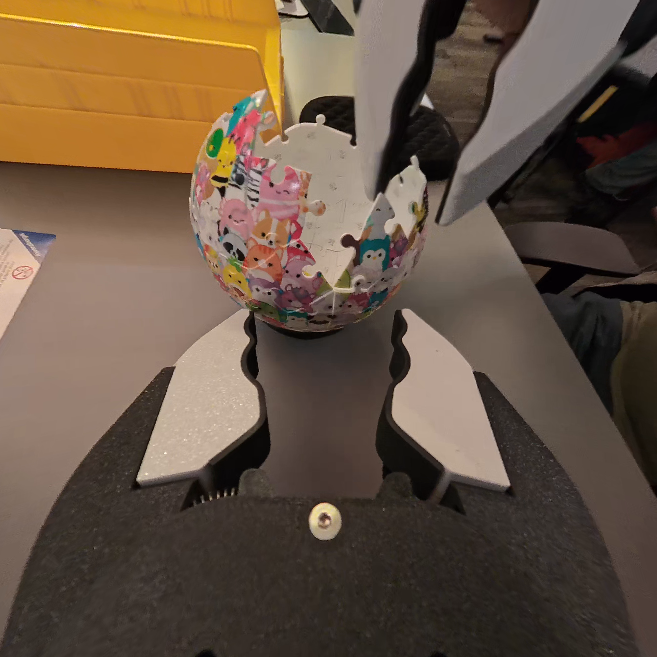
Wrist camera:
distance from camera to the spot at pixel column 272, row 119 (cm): 11
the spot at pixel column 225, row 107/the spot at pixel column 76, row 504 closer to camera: spot at pixel column 76, row 504
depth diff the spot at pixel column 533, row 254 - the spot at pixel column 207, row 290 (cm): 22
